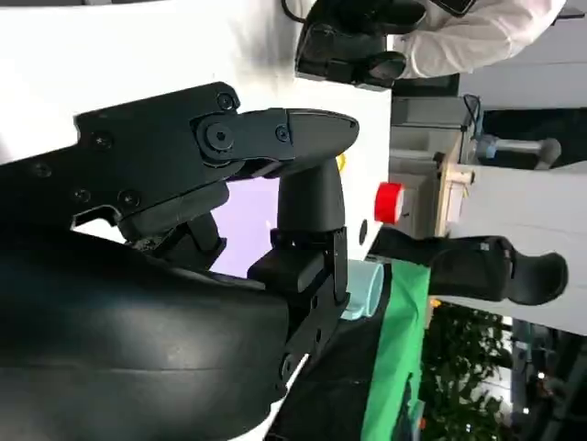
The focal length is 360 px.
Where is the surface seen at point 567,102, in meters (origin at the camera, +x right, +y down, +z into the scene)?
(1.775, -0.787, 2.312)

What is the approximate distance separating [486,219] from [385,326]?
55.19 inches

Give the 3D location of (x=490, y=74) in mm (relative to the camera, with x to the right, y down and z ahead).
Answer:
(1330, -1008, 2413)

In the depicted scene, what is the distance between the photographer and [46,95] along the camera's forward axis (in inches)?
6.72

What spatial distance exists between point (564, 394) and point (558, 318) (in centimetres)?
269.4

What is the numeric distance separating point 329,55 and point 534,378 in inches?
205.30

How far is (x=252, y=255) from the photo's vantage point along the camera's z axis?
0.373 meters

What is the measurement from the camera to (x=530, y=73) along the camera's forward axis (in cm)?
230.9

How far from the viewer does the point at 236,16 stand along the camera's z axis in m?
0.284

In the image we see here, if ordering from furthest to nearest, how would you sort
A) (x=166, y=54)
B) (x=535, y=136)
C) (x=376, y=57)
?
(x=535, y=136) → (x=376, y=57) → (x=166, y=54)

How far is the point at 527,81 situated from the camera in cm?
233.9

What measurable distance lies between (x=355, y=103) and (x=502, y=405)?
4.907m

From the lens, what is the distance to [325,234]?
0.115 meters

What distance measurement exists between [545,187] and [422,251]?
1.047 m

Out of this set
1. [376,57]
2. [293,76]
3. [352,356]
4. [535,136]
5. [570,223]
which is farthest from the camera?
[535,136]

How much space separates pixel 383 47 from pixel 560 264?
1417 millimetres

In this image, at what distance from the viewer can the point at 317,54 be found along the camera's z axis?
0.941 ft

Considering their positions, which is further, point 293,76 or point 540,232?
point 540,232

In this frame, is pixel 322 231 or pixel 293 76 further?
pixel 293 76

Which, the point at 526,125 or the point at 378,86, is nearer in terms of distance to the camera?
the point at 378,86

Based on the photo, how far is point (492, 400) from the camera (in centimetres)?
401.9

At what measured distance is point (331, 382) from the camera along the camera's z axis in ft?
3.073

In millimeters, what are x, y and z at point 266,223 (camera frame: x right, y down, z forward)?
(-29, 0, 386)
